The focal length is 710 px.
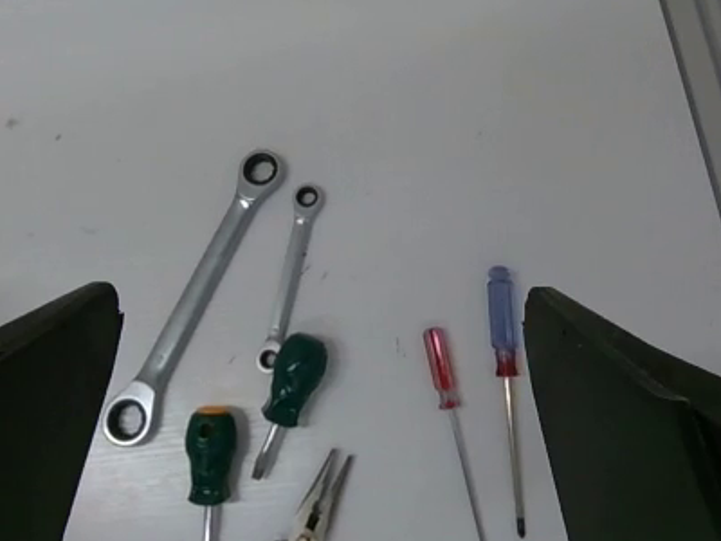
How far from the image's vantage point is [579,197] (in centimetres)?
50.6

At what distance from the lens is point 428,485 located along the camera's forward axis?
472mm

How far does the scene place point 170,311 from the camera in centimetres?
51.3

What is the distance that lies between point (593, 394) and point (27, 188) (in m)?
0.531

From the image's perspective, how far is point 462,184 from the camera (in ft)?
1.690

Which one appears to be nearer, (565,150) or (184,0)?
(565,150)

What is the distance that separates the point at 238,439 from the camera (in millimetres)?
489

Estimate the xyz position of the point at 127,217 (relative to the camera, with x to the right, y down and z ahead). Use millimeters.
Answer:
(-177, -41, 531)

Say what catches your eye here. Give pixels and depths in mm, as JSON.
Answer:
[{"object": "long silver ratchet wrench", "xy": [195, 300], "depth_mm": 508}, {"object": "red-handled screwdriver", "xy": [440, 366], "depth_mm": 480}, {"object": "shorter wrench", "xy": [291, 269], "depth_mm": 508}, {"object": "purple-handled screwdriver", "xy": [500, 320], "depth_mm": 483}]

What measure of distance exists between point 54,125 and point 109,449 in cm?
25.7

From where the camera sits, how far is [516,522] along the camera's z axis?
0.461 m

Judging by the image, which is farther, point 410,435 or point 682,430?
point 410,435

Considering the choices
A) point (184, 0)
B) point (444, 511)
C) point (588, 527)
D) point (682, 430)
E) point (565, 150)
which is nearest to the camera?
point (682, 430)

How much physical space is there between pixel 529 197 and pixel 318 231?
15.4 cm

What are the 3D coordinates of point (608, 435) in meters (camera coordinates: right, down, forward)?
(0.035, 0.023, 0.104)

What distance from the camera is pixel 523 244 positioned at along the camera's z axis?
502mm

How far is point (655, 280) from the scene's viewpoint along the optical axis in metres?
0.489

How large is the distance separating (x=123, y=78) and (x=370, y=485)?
365 millimetres
